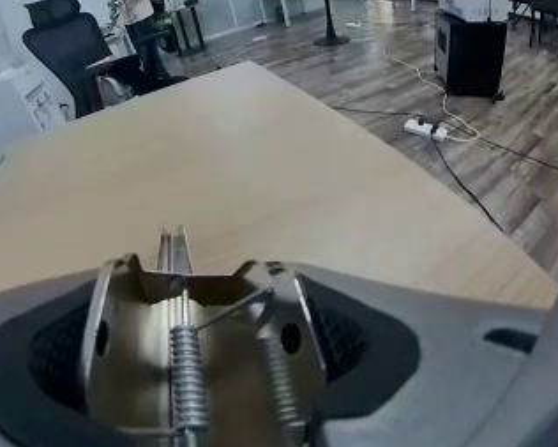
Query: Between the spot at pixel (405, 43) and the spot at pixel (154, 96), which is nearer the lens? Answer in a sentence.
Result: The spot at pixel (154, 96) is nearer.
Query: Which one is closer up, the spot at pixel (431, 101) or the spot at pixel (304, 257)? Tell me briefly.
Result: Looks like the spot at pixel (304, 257).
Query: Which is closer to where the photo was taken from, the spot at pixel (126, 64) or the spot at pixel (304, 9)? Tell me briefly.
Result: The spot at pixel (126, 64), it seems.
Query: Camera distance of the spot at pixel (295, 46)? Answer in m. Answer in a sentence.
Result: It's roughly 2.83 meters from the lens.
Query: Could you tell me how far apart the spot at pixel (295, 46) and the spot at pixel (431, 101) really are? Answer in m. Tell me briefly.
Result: Approximately 1.94 meters.
